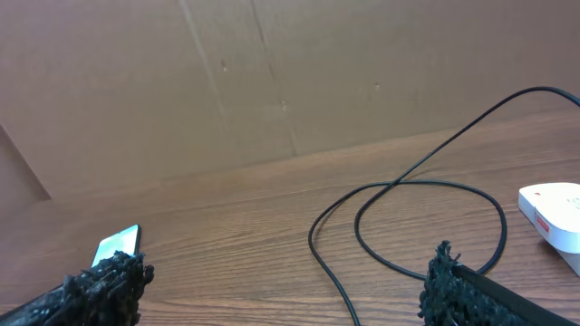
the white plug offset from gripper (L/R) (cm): right by 25.8
